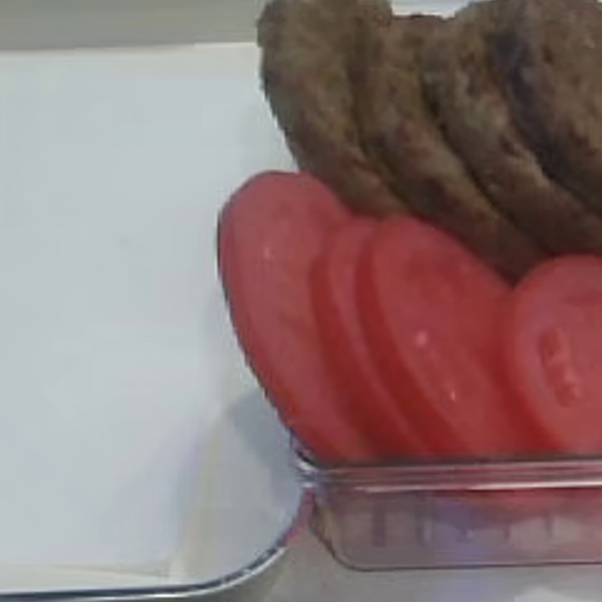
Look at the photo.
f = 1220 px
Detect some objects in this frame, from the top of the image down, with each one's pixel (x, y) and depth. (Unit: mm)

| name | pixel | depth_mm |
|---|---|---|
| brown burger patty | [395, 121] | 319 |
| red tomato slice | [273, 231] | 281 |
| red tomato slice | [335, 276] | 279 |
| red tomato slice | [433, 313] | 292 |

